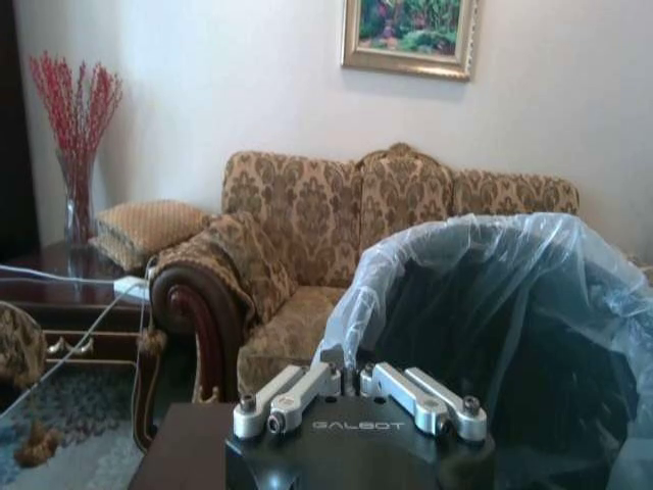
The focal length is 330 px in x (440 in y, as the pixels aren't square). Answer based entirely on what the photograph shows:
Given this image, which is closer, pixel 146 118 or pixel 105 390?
pixel 105 390

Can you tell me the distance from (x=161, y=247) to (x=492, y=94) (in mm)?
2101

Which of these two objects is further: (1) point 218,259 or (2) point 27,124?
(2) point 27,124

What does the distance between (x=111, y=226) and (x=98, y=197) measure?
58.8cm

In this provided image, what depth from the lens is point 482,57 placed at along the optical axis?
2130mm

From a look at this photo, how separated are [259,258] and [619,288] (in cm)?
130.2

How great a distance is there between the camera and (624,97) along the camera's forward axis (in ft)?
7.294

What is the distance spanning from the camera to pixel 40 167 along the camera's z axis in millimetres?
1996

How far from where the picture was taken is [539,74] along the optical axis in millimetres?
2169

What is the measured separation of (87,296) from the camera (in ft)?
4.464

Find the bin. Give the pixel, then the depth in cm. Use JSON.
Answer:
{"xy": [509, 327], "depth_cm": 28.2}

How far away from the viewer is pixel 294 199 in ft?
5.996

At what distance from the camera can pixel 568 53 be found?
7.094 feet

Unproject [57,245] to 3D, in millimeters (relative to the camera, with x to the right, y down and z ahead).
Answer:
(-1502, -5, 1829)

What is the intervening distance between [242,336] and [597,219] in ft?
7.995

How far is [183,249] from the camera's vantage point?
1.307 metres

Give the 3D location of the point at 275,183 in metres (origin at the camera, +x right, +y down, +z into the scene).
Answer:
(-0.290, -0.263, 1.820)

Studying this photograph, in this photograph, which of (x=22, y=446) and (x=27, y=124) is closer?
(x=22, y=446)
